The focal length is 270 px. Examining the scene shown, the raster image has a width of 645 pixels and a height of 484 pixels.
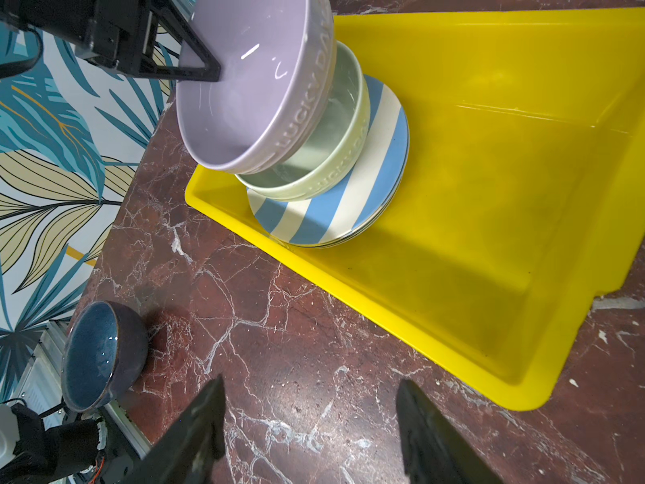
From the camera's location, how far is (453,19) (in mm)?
230

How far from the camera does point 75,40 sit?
0.18m

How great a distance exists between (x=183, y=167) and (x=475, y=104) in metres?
0.47

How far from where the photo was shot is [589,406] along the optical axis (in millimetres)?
219

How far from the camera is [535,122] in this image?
273 millimetres

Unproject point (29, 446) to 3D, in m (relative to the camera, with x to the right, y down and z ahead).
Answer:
(-0.356, 0.232, 0.314)

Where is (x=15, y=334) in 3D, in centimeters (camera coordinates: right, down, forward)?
(-63.5, 18.0, 53.0)

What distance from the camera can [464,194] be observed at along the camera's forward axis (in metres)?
0.28

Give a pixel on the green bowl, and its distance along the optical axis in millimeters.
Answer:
(330, 167), 235 millimeters

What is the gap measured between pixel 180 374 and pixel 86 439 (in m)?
0.17

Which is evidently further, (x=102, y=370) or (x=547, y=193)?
(x=102, y=370)

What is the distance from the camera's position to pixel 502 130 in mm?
283

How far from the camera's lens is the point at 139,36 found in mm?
191

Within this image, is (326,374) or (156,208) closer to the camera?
(326,374)

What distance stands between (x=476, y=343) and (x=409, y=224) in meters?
0.12

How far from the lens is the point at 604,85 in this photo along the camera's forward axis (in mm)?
217

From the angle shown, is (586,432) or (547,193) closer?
(586,432)

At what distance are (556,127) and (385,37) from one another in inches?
7.04
